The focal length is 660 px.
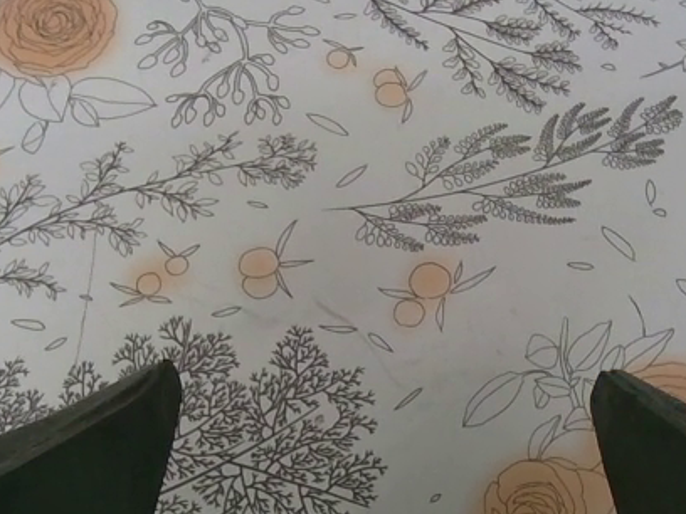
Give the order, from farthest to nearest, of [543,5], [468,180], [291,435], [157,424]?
[543,5], [468,180], [291,435], [157,424]

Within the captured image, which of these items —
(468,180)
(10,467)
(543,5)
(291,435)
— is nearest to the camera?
(10,467)

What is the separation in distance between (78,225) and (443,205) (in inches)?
4.07

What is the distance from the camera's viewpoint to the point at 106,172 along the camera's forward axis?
0.648 ft

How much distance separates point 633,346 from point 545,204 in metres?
0.047

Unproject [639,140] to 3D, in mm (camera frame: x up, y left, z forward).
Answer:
(35, -90, 196)

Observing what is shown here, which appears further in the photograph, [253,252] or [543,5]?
[543,5]

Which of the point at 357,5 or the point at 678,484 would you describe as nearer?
the point at 678,484

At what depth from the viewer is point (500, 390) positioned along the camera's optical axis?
17.2 centimetres

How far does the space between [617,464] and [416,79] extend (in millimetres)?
128

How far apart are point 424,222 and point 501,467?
7.1 cm

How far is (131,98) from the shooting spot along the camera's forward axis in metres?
0.206

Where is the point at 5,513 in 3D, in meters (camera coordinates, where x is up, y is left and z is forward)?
(-0.033, 0.043, 0.085)

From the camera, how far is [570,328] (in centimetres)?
17.7

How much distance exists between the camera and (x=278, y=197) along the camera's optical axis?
193mm

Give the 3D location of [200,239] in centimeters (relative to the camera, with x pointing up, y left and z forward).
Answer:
(0.5, 4.0, 19.0)

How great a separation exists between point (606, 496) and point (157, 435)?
11.1 centimetres

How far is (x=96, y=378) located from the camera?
17.7 cm

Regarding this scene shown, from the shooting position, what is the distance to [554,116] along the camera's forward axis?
200 millimetres

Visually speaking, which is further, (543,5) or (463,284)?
(543,5)

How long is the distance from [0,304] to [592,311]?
6.37 inches

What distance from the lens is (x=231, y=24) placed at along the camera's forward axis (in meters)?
0.214

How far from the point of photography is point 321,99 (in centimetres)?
20.4
